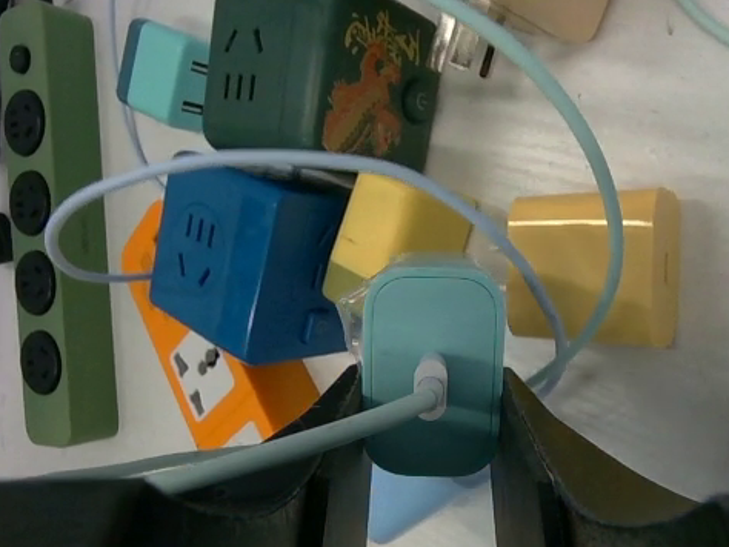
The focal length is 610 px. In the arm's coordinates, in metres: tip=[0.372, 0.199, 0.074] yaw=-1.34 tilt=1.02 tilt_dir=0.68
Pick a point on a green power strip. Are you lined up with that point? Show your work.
Green power strip: at (51, 140)
Spot straight below the gripper: (539, 362)
Offset right in the image ≈ -0.273 m
Offset up in the image ≈ 0.107 m
Image right, in the arm's axes = (cos(yaw), sin(yaw)) = (cos(-1.34), sin(-1.34)) = (0.229, -0.973)
Image up, in the arm's axes = (-sin(yaw), cos(yaw)) = (0.973, 0.229)
Move = offset right * image right + offset up * image up = -0.273 * (0.229, -0.973) + 0.107 * (0.973, 0.229) = (0.042, 0.290) m
Target = tip + move = (0.372, 0.199) + (0.042, 0.290) = (0.414, 0.489) m
Distance to move = sqrt(0.042^2 + 0.290^2) = 0.293 m
Lined up (within 0.02 m)? 0.293 >= 0.02, so no
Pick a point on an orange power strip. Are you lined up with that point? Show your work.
Orange power strip: at (233, 401)
Spot straight below the gripper: (539, 362)
Offset right in the image ≈ -0.119 m
Offset up in the image ≈ -0.020 m
Image right, in the arm's axes = (cos(yaw), sin(yaw)) = (cos(-1.34), sin(-1.34)) = (0.229, -0.973)
Image up, in the arm's axes = (-sin(yaw), cos(yaw)) = (0.973, 0.229)
Move = offset right * image right + offset up * image up = -0.119 * (0.229, -0.973) + (-0.020) * (0.973, 0.229) = (-0.047, 0.111) m
Target = tip + move = (0.372, 0.199) + (-0.047, 0.111) = (0.325, 0.310) m
Distance to move = sqrt((-0.047)^2 + 0.111^2) = 0.121 m
Lined up (within 0.02 m)? 0.121 >= 0.02, so no
